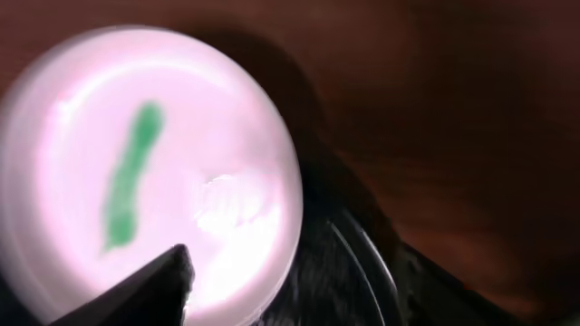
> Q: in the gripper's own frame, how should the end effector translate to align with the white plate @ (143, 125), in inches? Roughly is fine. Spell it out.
three inches to the left and one inch up
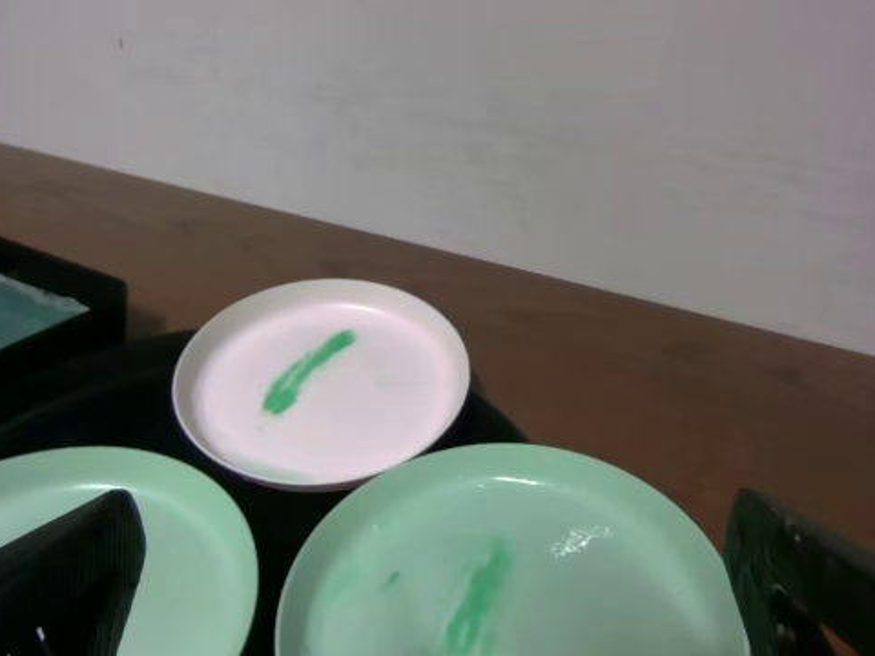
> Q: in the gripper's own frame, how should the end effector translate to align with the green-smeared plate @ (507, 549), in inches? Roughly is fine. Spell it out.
two inches to the right and six inches down
